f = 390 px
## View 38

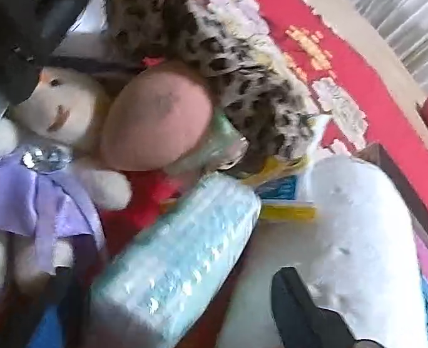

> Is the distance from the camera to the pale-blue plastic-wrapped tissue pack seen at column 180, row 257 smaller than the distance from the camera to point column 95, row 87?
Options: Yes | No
Yes
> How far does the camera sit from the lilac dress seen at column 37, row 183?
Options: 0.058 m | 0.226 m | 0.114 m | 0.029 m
0.114 m
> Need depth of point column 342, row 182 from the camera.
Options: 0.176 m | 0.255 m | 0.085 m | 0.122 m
0.176 m
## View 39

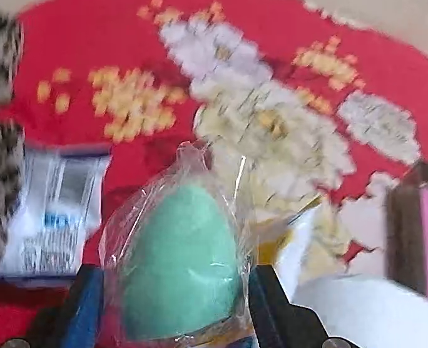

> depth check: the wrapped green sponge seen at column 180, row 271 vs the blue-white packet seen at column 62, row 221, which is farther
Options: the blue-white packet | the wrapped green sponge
the blue-white packet
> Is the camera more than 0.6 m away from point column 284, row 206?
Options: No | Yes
No
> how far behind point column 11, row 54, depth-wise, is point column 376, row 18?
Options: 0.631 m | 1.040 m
0.631 m
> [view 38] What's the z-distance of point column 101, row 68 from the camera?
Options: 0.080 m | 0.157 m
0.157 m
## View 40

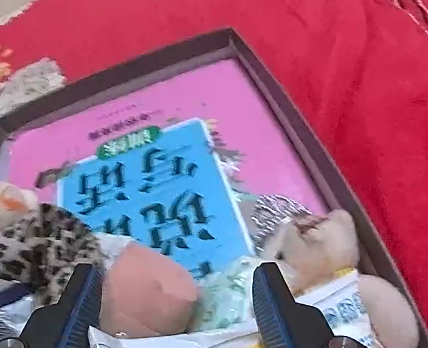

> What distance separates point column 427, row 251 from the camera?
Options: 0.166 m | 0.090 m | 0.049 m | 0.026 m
0.166 m
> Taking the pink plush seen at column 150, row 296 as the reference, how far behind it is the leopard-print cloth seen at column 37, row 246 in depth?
0.021 m
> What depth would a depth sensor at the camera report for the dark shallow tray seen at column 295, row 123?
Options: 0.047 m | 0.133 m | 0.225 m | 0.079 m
0.225 m
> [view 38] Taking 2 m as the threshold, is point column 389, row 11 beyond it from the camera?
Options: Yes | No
Yes
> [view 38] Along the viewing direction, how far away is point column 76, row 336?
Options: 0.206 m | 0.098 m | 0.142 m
0.098 m
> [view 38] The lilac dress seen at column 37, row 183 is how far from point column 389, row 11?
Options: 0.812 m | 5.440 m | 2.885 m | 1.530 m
2.885 m
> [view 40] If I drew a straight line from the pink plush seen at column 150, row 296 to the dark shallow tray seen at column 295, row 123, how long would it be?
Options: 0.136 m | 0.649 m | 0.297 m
0.136 m
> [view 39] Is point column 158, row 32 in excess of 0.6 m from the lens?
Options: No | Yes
No
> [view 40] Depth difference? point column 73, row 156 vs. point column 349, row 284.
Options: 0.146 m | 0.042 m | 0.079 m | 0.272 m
0.146 m
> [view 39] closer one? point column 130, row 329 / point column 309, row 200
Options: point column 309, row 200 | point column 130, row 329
point column 130, row 329
